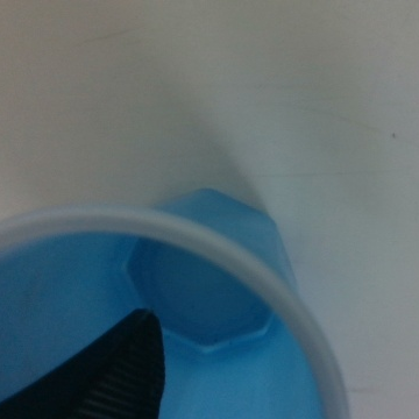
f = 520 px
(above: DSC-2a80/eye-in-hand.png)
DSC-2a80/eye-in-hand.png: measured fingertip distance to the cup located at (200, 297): 0.04 m.
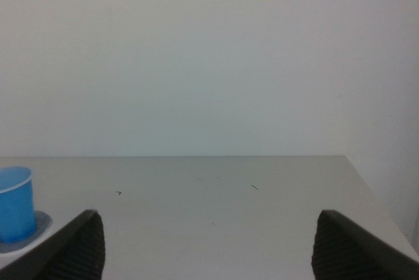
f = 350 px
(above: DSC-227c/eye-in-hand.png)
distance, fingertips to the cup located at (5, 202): 0.36 m.
